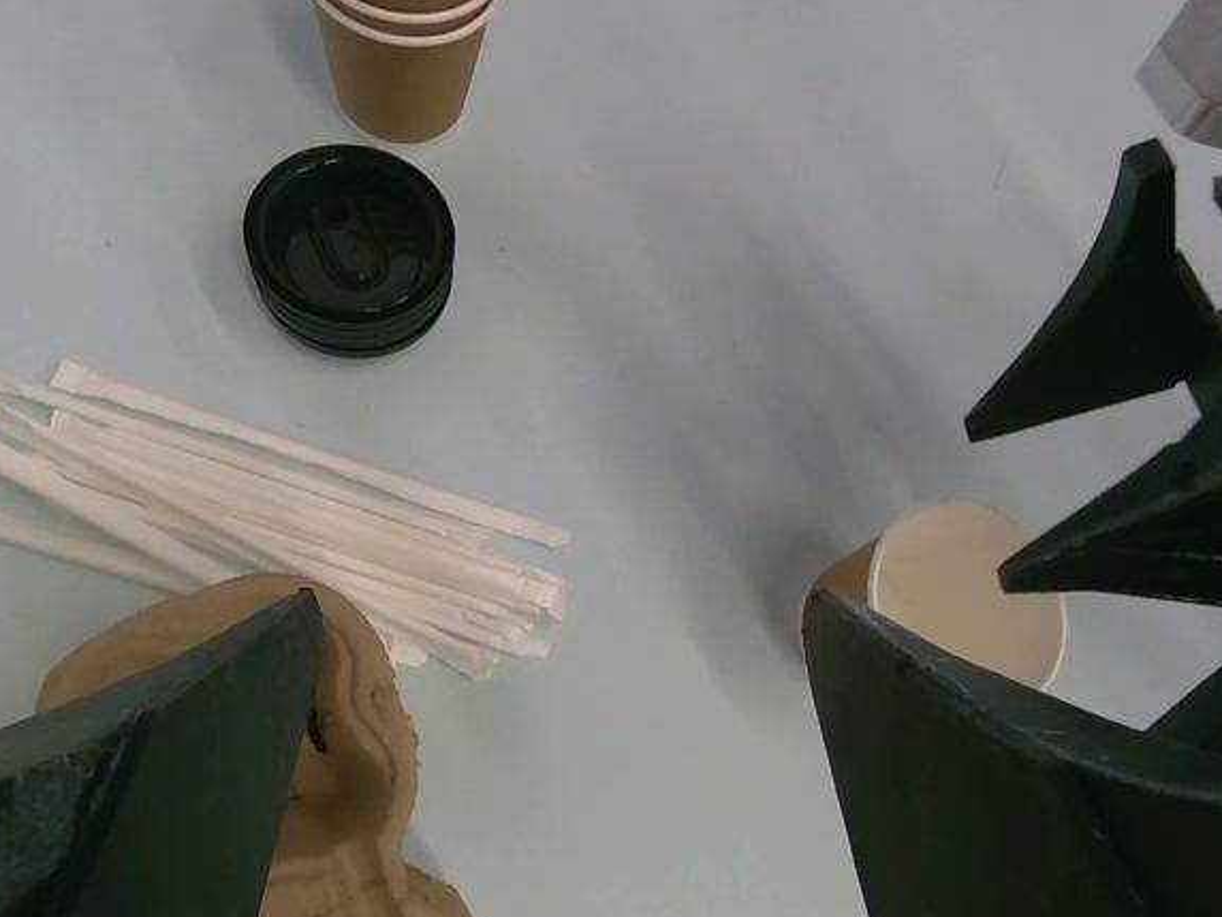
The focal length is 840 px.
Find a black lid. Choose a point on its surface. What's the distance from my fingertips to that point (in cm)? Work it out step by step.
Where the fingertips would meet: pixel (558, 612), depth ≈ 14.9 cm
Black lid: pixel (345, 223), depth ≈ 38.2 cm
Ahead = object depth - fingertip depth = 38.2 - 14.9 = 23.3 cm
Right of the fingertips ≈ -10.1 cm
Down from the fingertips ≈ -15.1 cm
Straight-line distance = sqrt(ahead^2 + right^2 + down^2) = sqrt(23.3^2 + (-10.1)^2 + (-15.1)^2) = 29.5 cm
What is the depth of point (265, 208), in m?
0.359
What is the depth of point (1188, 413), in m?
0.494
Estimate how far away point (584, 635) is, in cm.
38.9
